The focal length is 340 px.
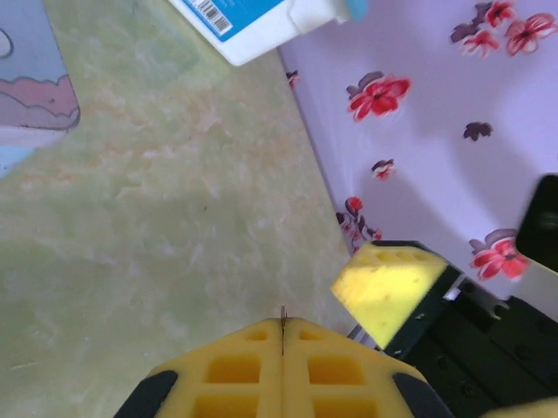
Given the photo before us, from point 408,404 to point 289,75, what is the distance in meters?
0.737

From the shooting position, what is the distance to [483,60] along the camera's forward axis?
564mm

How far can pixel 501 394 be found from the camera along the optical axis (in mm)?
150

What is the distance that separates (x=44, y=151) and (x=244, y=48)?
0.300 m

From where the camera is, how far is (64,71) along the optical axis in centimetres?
14.6

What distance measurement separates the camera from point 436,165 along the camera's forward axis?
1.986 ft

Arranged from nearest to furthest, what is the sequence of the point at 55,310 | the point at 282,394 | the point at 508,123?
the point at 282,394 < the point at 55,310 < the point at 508,123

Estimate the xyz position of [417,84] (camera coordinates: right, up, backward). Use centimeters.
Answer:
(24.8, 22.3, -61.2)

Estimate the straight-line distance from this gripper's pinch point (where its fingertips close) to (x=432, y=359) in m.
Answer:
0.125

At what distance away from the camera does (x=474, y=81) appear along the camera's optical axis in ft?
1.876

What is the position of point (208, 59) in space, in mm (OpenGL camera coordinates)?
(-86, 182, -416)

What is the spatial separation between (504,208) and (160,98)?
552 mm

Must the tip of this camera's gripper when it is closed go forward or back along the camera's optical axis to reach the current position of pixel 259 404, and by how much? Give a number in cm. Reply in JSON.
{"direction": "back", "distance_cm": 4.0}

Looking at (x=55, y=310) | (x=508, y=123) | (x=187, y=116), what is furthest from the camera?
(x=508, y=123)

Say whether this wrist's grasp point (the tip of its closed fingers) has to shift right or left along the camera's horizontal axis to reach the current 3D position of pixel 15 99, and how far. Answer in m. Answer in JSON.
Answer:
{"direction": "left", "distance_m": 0.098}

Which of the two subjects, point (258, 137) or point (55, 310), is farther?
point (258, 137)

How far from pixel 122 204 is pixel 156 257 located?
0.146 feet

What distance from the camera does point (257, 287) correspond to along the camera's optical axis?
339mm

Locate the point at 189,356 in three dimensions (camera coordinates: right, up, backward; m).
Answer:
(-0.018, -0.031, -0.070)

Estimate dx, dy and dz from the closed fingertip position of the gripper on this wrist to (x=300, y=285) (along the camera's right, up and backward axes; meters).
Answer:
(0.025, -0.063, -0.320)

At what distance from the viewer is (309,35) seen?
69.7cm

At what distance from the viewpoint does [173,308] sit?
0.802ft

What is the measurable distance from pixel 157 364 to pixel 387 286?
15.5 centimetres

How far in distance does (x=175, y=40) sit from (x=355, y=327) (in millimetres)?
454

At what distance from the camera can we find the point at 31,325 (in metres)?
0.168

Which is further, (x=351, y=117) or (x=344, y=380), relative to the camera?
(x=351, y=117)
